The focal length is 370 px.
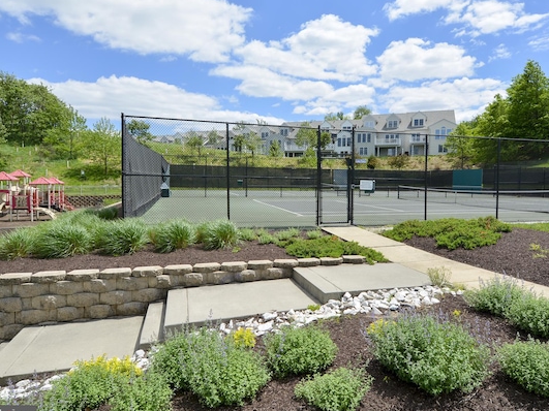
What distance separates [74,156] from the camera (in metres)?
42.6

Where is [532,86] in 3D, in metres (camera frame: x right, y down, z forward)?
(28.19, -13.02, 38.53)

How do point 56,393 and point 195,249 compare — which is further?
point 195,249

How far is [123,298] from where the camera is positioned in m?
5.33

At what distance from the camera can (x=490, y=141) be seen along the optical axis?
39.4m

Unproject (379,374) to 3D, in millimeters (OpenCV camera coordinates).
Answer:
(806, 1290, 2747)

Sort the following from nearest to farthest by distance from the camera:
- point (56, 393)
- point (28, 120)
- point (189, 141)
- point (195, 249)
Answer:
point (56, 393), point (195, 249), point (189, 141), point (28, 120)

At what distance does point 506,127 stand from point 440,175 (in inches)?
711

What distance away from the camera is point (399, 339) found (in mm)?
2665

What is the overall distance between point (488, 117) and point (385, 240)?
44.8 m

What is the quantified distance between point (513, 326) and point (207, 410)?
9.31 ft

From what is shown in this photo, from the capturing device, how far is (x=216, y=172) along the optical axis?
2496cm

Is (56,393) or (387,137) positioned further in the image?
(387,137)

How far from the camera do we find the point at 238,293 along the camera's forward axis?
502 cm

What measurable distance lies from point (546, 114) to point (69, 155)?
52104 millimetres

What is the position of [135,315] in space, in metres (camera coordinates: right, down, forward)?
(-1.97, 1.57, 5.34)

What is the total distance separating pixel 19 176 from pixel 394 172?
25847 mm

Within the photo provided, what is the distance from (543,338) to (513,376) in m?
0.93

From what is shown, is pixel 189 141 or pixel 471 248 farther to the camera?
pixel 189 141

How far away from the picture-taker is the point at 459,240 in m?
7.03

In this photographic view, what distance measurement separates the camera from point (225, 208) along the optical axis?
16687 millimetres

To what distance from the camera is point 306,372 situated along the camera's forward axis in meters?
2.82

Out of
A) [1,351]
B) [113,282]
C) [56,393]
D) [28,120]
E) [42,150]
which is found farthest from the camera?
[28,120]
